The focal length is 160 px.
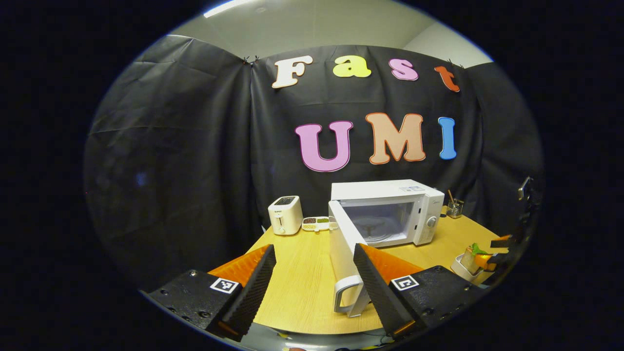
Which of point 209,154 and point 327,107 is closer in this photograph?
point 209,154

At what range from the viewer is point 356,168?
0.797 m

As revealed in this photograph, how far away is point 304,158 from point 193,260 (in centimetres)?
83.7

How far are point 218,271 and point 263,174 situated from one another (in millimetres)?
818

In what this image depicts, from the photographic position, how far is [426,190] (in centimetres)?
45.6

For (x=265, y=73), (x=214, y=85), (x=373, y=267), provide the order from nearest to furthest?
1. (x=373, y=267)
2. (x=214, y=85)
3. (x=265, y=73)

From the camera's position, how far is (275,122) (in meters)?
0.825

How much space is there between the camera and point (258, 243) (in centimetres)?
59.3

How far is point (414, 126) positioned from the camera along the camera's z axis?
2.232 ft

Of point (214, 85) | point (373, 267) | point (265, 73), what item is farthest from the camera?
point (265, 73)

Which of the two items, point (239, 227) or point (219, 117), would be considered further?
point (239, 227)

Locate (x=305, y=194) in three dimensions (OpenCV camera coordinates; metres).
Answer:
(-0.033, 0.102, 0.874)

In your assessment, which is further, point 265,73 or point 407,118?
point 265,73

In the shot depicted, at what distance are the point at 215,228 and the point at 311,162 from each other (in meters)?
0.634

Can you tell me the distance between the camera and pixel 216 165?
2.120 ft

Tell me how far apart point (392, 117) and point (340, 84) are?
36.3 centimetres

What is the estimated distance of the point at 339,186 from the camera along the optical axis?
0.644 meters

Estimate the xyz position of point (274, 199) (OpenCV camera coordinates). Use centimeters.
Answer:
(-22.3, 14.1, 90.1)

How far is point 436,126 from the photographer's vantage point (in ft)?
2.127

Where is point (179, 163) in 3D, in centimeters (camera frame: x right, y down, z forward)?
(-54.8, -7.2, 47.1)

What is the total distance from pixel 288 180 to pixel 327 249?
0.483 metres

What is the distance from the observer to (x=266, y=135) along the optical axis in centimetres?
83.9

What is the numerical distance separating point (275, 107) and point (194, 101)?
475 mm
